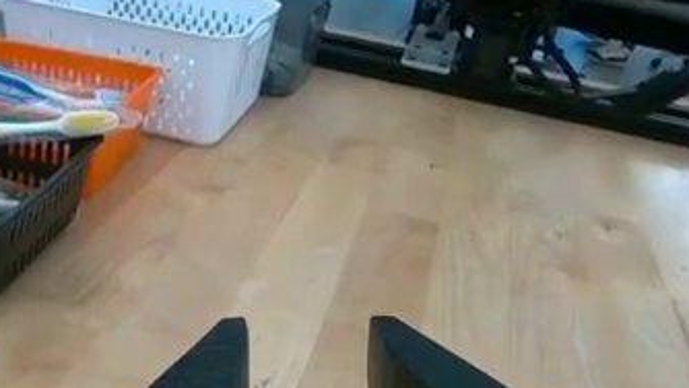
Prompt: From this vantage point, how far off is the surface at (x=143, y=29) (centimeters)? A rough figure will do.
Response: 45

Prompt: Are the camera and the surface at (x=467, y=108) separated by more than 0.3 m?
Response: Yes.

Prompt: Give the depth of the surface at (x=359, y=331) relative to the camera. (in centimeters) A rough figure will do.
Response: 34

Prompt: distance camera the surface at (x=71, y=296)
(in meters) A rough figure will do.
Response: 0.31

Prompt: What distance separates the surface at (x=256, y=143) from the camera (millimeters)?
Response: 518

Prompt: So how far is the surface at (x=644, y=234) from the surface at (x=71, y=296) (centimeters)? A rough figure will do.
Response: 39

